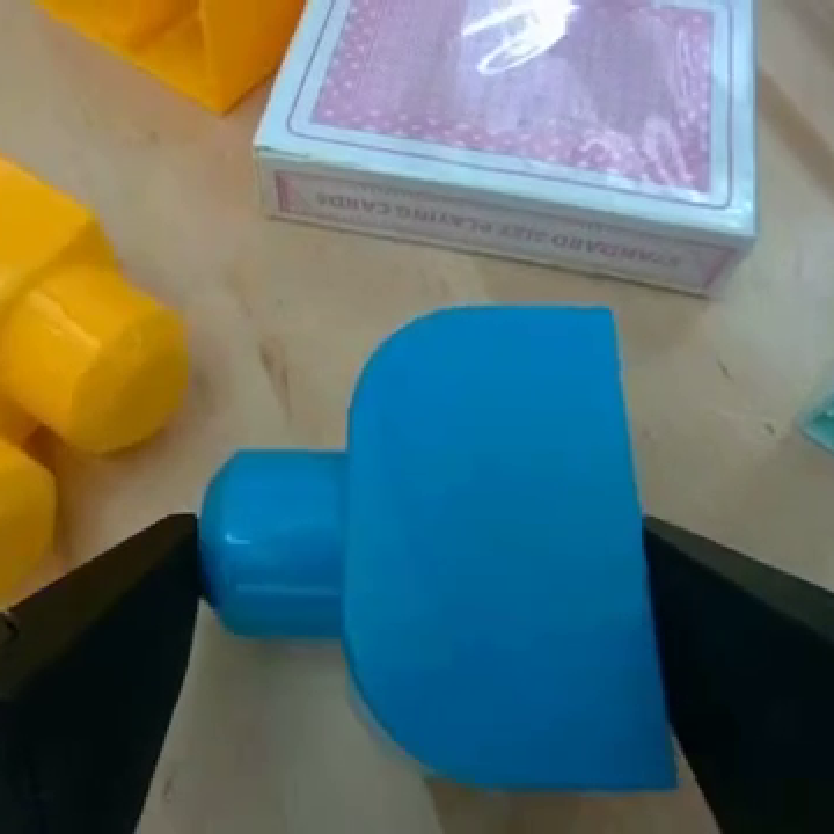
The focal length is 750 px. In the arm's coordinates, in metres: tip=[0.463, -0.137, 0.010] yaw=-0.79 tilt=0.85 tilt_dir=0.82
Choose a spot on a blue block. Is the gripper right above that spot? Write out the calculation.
Blue block: pixel (496, 545)
Where the gripper would land: (419, 554)
Error right in the image ≈ 0.009 m
Error up in the image ≈ -0.006 m
Image right, in the arm's axes = (cos(yaw), sin(yaw)) = (cos(-0.79), sin(-0.79)) = (0.704, -0.710)
Image up, in the arm's axes = (-sin(yaw), cos(yaw)) = (0.710, 0.704)
Move = error right * image right + error up * image up = 0.009 * (0.704, -0.710) + (-0.006) * (0.710, 0.704) = (0.002, -0.011) m
Target = tip + move = (0.463, -0.137) + (0.002, -0.011) = (0.465, -0.148) m
Length of the move = sqrt(0.002^2 + (-0.011)^2) = 0.011 m
Lined up (within 0.02 m)? 0.011 < 0.02, so yes
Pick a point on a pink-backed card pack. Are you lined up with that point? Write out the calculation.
Pink-backed card pack: pixel (520, 116)
Where the gripper would land: (419, 554)
Error right in the image ≈ 0.022 m
Error up in the image ≈ 0.084 m
Image right, in the arm's axes = (cos(yaw), sin(yaw)) = (cos(-0.79), sin(-0.79)) = (0.704, -0.710)
Image up, in the arm's axes = (-sin(yaw), cos(yaw)) = (0.710, 0.704)
Move = error right * image right + error up * image up = 0.022 * (0.704, -0.710) + 0.084 * (0.710, 0.704) = (0.075, 0.044) m
Target = tip + move = (0.463, -0.137) + (0.075, 0.044) = (0.538, -0.093) m
Length of the move = sqrt(0.075^2 + 0.044^2) = 0.087 m
Lined up (within 0.02 m)? 0.087 >= 0.02, so no
